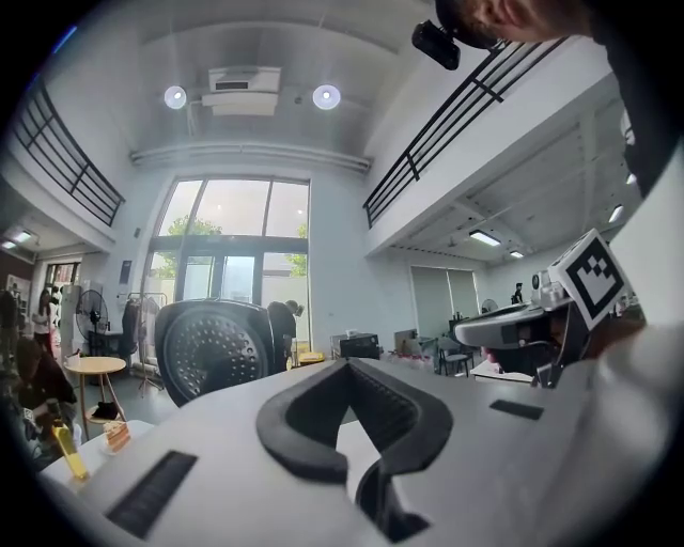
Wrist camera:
(1) I wonder if the raised lid seen at (208, 347) is further away from the camera than pixel (385, 157).
Options: Yes | No
Solution: No
(2) Find the distance between pixel (310, 213) and the camera.
Options: 3.21m | 1.60m
Solution: 3.21m
(3) Is pixel (490, 231) out past 5m from the camera?
Options: No | Yes
Solution: No
(4) Estimate the camera's range to pixel (386, 168).
Options: 2.91m | 0.76m | 1.86m | 1.19m
Solution: 2.91m
(5) Does pixel (322, 172) lie farther from the camera than pixel (224, 231)?
Options: Yes | No
Solution: Yes
(6) What distance is there between the raised lid seen at (208, 347) and pixel (322, 172)?
Options: 4.31m | 7.09m | 11.68m
Solution: 4.31m
(7) What depth would a depth sensor at the camera report for pixel (319, 314)?
Options: 0.88m | 1.56m | 4.95m | 2.78m
Solution: 2.78m
(8) Estimate the distance that separates pixel (224, 231) and pixel (385, 157).
Options: 1.43m | 5.90m | 3.68m | 2.29m
Solution: 3.68m
